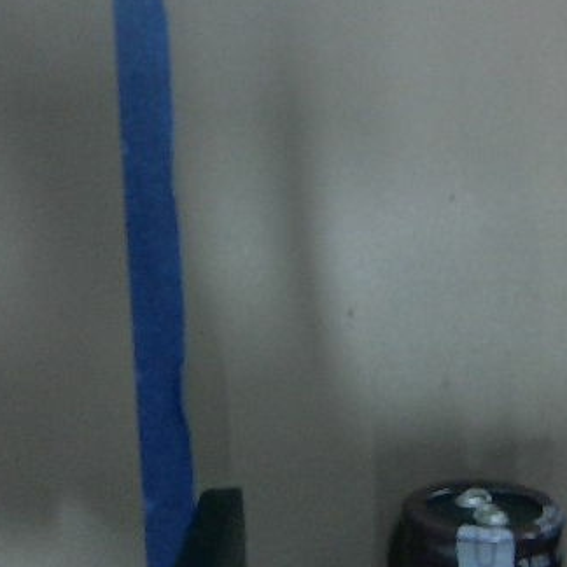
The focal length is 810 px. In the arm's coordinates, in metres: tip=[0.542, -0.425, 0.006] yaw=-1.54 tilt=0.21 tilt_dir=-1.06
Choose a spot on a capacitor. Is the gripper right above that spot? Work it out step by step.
Capacitor: at (476, 545)
Going straight down, the gripper lands at: (410, 524)
Error right in the picture ≈ 0.006 m
Error up in the picture ≈ 0.004 m
Picture right, in the arm's axes = (cos(yaw), sin(yaw)) = (cos(-1.54), sin(-1.54)) = (0.031, -1.000)
Picture up, in the arm's axes = (-sin(yaw), cos(yaw)) = (1.000, 0.031)
Move = error right × picture right + error up × picture up = 0.006 × (0.031, -1.000) + 0.004 × (1.000, 0.031) = (0.004, -0.006) m
Goal = tip + move = (0.542, -0.425) + (0.004, -0.006) = (0.546, -0.431) m
Length of the move = √(0.004² + (-0.006)²) = 0.007 m
Lined up (within 0.02 m)? 0.007 < 0.02, so yes
